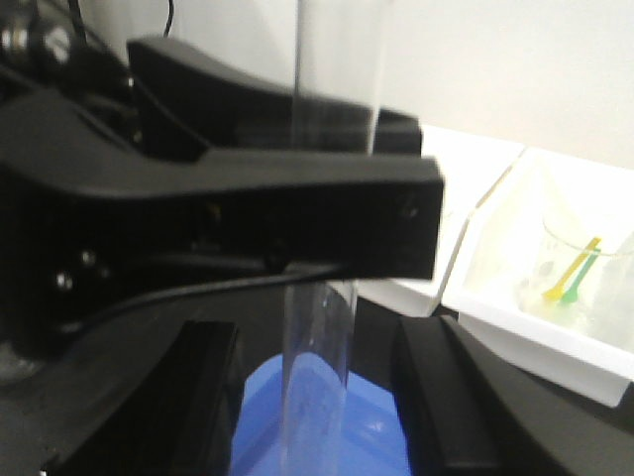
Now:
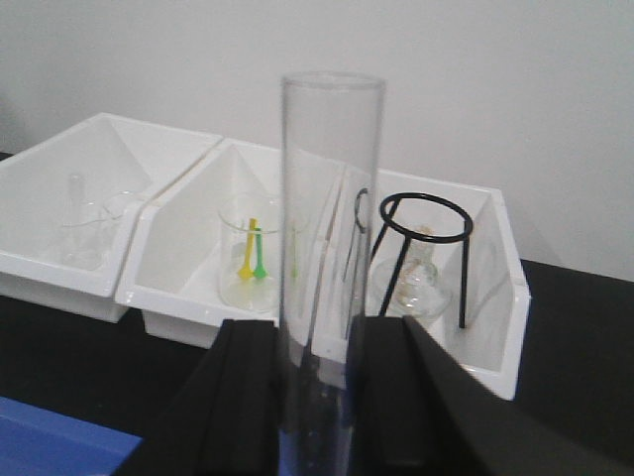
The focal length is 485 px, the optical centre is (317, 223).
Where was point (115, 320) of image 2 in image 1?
[425, 317]
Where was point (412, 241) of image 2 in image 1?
out of view
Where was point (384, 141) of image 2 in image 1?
out of view
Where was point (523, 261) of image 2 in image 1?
out of view
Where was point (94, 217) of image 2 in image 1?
hidden
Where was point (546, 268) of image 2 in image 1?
out of view
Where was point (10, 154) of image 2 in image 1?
hidden
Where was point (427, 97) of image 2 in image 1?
out of view
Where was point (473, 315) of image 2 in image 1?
out of view
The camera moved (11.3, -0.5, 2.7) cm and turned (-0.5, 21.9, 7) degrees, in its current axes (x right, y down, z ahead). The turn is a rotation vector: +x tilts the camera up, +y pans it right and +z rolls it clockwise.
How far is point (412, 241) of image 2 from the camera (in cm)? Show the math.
Same point in image 1: out of view, so can't triangulate
Depth by eye ≈ 40.5 cm
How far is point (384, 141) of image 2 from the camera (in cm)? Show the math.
Same point in image 1: out of view, so can't triangulate
Depth by eye ≈ 58.6 cm
